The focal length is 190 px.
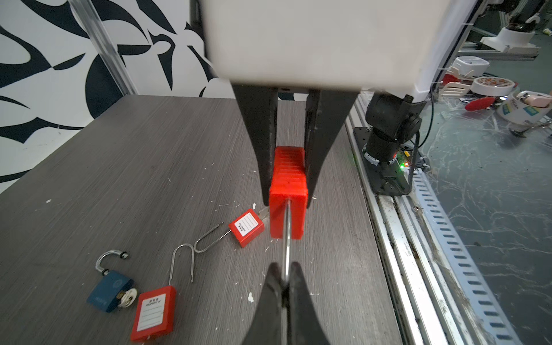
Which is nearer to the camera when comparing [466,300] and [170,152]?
[466,300]

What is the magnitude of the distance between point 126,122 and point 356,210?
2.068 ft

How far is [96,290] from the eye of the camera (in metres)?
0.26

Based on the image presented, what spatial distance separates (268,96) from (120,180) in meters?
0.46

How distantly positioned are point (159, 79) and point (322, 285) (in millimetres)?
764

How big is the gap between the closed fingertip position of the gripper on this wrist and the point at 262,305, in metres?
0.03

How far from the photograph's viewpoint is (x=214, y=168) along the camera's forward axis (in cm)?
42.3

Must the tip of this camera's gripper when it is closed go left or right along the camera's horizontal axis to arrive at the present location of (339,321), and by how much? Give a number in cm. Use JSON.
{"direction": "right", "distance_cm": 7.3}

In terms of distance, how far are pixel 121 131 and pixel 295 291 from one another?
0.63 m

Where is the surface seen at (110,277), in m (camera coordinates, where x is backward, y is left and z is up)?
(-0.265, 0.238, -0.146)

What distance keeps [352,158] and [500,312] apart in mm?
305

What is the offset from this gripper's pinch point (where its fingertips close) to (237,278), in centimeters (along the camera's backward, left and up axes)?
(-18.4, 6.5, -10.3)

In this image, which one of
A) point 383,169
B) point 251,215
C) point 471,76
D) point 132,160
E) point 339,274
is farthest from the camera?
point 471,76

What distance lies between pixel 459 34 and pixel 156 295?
550 mm

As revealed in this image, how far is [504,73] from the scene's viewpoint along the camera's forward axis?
78.9 centimetres

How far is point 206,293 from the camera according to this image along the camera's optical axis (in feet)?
0.87

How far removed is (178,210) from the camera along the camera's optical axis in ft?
1.16

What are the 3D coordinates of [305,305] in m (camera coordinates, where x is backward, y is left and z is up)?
(-0.067, -0.008, -0.046)

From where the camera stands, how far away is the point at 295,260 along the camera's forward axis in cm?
29.6

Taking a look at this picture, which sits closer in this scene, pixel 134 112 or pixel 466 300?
pixel 466 300

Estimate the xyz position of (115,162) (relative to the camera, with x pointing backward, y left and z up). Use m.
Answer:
(-0.433, 0.378, 0.004)

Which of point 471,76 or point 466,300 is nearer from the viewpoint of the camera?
point 466,300

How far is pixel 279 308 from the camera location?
0.07 m

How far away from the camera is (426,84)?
31.1cm

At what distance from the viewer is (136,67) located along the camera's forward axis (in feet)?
2.11

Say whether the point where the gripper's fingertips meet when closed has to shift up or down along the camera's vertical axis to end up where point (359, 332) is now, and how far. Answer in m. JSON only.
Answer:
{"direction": "down", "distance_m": 0.145}

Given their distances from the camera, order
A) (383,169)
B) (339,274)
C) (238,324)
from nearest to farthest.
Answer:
(238,324) → (339,274) → (383,169)
